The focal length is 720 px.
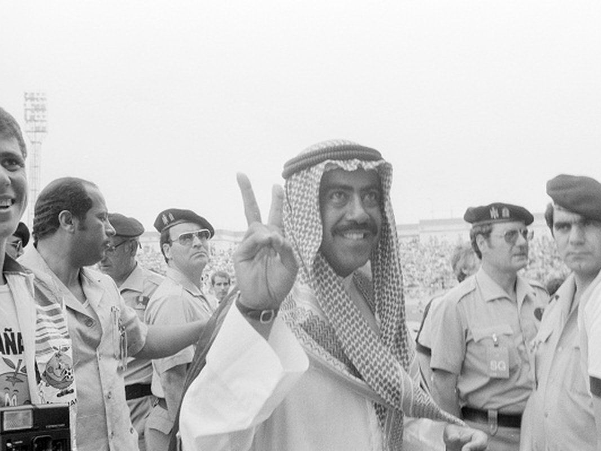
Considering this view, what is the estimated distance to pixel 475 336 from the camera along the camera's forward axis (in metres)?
3.01

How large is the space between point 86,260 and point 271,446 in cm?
133

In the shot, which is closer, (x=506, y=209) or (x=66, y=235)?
(x=66, y=235)

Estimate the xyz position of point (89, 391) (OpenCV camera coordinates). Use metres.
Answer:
(-0.64, 0.50, 2.18)

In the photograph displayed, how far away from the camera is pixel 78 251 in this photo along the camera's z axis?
7.83ft

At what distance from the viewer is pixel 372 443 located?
1375 mm

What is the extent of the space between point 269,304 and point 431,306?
211 centimetres

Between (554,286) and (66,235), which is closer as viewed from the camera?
(66,235)

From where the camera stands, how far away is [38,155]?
8.85 ft

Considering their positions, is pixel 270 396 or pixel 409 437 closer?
pixel 270 396

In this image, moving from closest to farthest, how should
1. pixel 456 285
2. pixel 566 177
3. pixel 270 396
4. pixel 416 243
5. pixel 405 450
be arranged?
pixel 270 396 < pixel 405 450 < pixel 566 177 < pixel 416 243 < pixel 456 285

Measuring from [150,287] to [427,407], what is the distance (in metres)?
2.75

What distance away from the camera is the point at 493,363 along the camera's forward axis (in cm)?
294

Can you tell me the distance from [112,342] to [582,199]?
161 cm

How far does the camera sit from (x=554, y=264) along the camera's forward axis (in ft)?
10.9

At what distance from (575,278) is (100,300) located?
5.22ft

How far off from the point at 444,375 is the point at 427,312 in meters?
0.34

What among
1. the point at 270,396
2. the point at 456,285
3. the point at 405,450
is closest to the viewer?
the point at 270,396

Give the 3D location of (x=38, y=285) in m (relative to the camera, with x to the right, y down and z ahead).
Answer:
(-0.62, 0.14, 1.71)

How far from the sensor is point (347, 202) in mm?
1511

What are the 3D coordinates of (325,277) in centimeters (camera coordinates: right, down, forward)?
(5, 11, 147)

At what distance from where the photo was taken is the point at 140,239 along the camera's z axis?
383 centimetres

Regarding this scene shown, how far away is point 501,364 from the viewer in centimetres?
292
